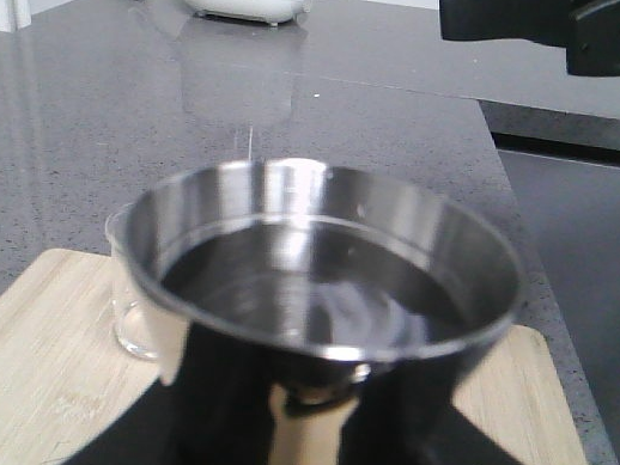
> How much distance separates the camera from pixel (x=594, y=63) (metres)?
~0.202 metres
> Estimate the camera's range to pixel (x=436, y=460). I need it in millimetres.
~73 millimetres
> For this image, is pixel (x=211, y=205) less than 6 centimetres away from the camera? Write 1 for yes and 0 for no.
0
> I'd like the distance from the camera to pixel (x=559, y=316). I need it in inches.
~14.5 inches
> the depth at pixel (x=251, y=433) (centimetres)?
~6.3 centimetres
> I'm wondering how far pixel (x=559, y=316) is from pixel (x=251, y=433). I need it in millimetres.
~344 millimetres
